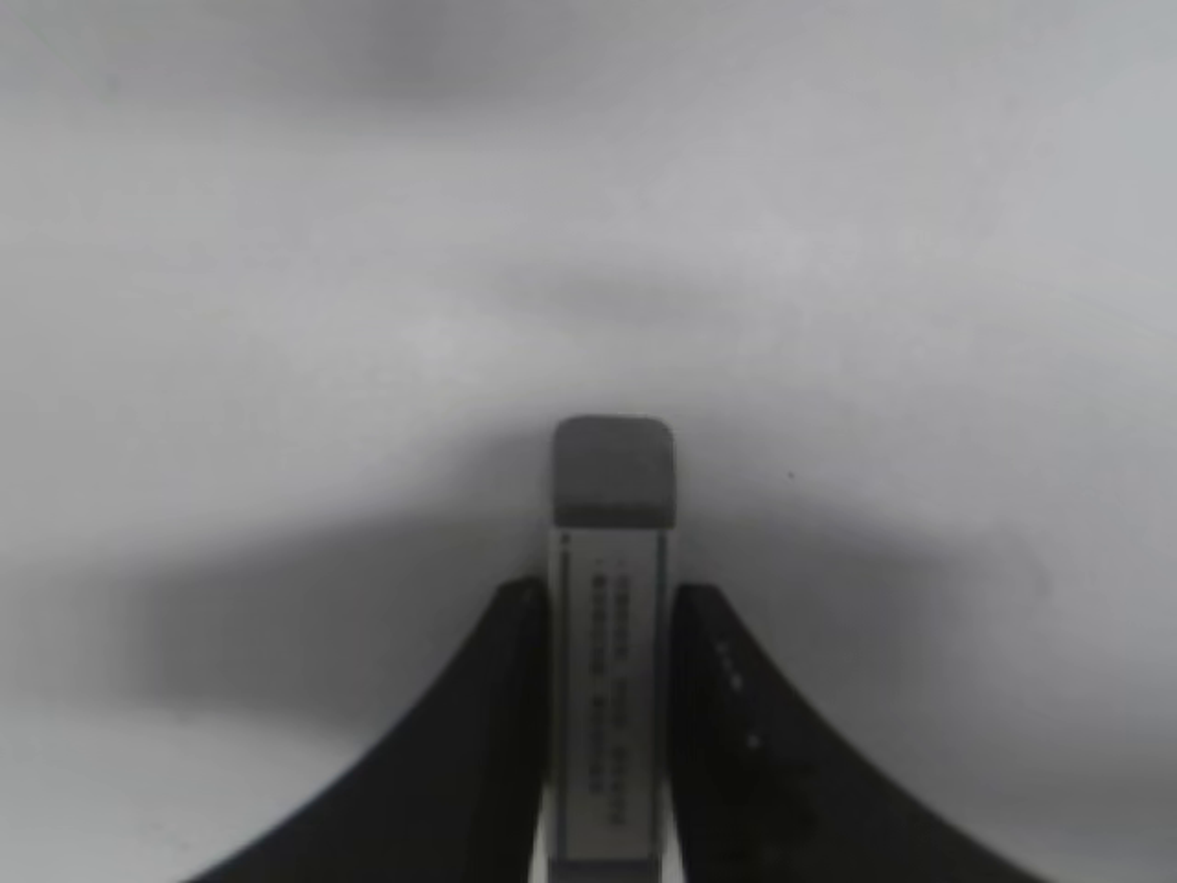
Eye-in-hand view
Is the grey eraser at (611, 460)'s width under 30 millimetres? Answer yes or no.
Yes.
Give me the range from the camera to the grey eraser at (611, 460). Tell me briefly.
112 millimetres.
